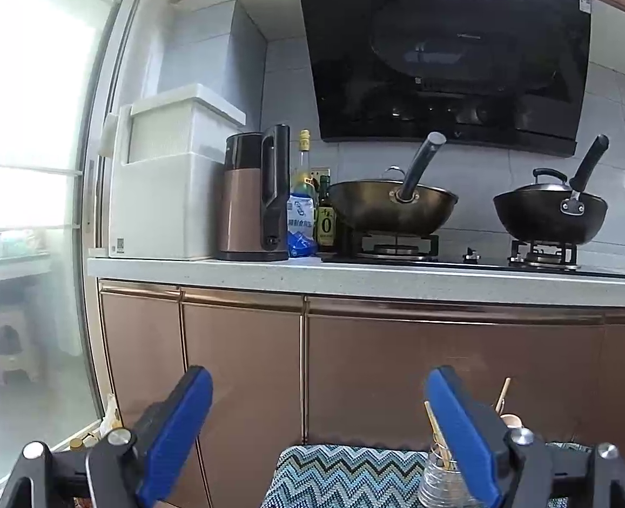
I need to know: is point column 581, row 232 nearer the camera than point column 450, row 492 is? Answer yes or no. No
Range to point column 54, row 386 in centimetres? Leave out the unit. 72.8
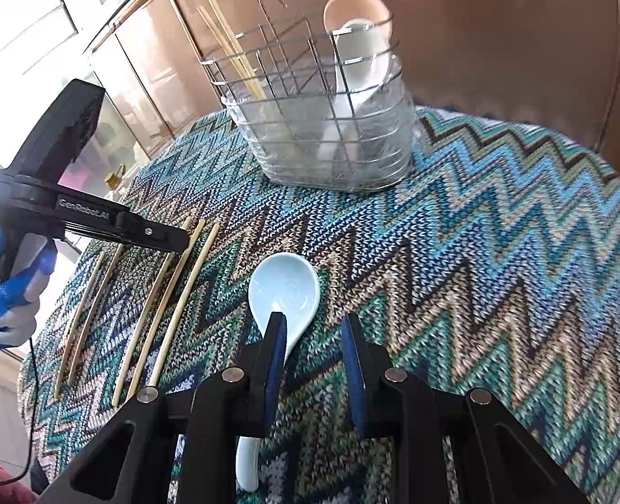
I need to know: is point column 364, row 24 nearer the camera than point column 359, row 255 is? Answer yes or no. Yes
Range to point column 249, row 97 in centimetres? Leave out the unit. 18.8
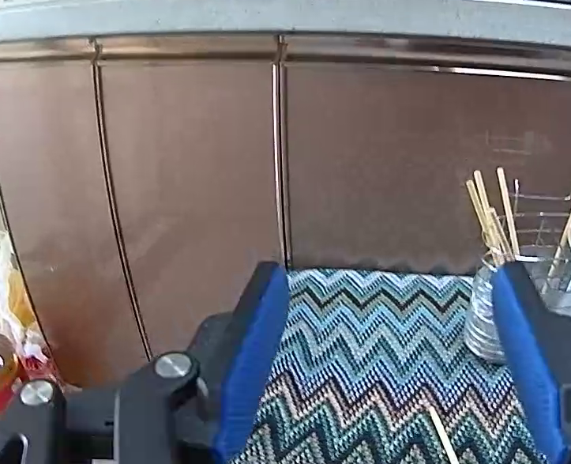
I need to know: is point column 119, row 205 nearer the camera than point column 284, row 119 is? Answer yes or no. No
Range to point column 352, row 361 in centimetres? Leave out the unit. 46.7
